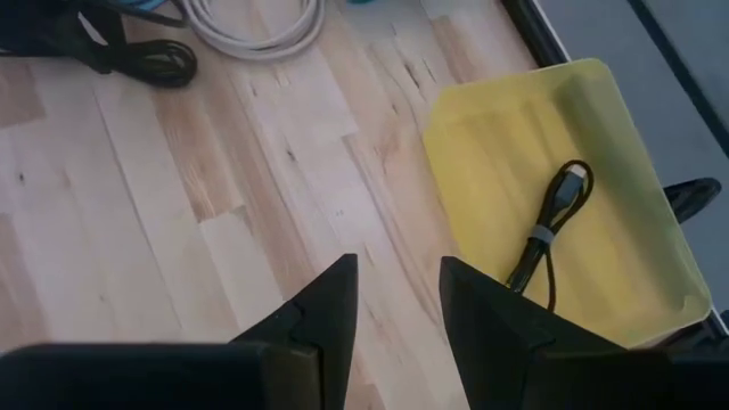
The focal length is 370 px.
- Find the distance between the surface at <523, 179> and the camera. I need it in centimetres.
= 39.1
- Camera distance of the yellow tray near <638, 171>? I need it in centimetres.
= 36.2
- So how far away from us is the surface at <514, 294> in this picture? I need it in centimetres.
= 7.6
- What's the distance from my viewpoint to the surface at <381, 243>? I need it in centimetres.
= 35.6
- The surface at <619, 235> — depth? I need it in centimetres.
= 38.6
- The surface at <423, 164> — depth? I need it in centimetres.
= 37.9
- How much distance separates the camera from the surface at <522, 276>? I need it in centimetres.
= 35.1
